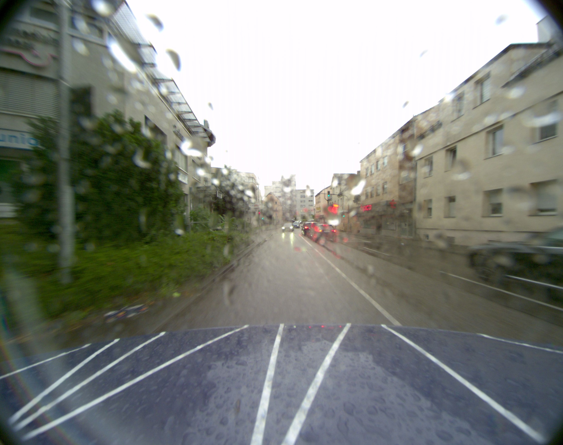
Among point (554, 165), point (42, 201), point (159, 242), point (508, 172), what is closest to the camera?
point (42, 201)

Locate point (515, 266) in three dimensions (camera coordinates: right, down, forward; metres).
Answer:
(4.99, 0.89, 4.24)

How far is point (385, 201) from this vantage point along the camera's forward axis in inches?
797

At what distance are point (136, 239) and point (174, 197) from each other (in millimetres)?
1495

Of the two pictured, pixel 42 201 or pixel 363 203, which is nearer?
pixel 42 201

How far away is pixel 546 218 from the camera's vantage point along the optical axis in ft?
25.7

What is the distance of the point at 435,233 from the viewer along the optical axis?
1335 cm

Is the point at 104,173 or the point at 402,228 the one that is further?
the point at 402,228

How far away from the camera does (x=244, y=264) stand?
8.09m

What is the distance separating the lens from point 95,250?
4315 millimetres

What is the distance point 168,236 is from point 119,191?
5.32 feet

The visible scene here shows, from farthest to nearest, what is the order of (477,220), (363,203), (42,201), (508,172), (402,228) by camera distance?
(363,203)
(402,228)
(477,220)
(508,172)
(42,201)

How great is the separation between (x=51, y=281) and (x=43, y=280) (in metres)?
0.22

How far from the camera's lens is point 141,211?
16.5ft

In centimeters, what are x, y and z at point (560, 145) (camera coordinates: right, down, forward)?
(1011, -289, 719)

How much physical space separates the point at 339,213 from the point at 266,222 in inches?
1297

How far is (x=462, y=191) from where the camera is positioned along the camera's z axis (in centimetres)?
1117

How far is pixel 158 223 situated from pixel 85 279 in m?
2.22

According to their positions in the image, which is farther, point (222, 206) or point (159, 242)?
point (222, 206)

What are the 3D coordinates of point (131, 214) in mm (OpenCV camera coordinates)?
(-3606, -235, 4731)

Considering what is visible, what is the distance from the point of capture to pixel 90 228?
413 centimetres

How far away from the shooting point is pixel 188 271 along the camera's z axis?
4810 millimetres

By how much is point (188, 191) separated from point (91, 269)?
13.0 meters
